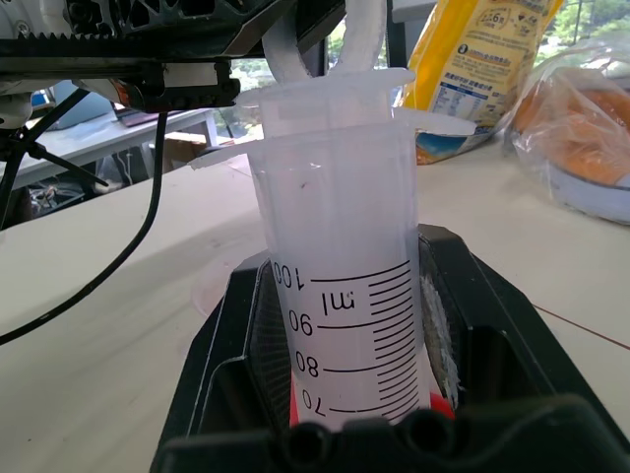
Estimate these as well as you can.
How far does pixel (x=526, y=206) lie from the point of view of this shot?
356 mm from the camera.
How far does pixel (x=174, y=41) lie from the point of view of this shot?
98 mm from the camera.
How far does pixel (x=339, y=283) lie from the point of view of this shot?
78 mm from the camera.
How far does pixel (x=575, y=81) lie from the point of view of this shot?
345 mm from the camera.
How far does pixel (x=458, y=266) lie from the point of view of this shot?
71 mm from the camera.
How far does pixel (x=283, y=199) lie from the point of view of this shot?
77 mm from the camera.
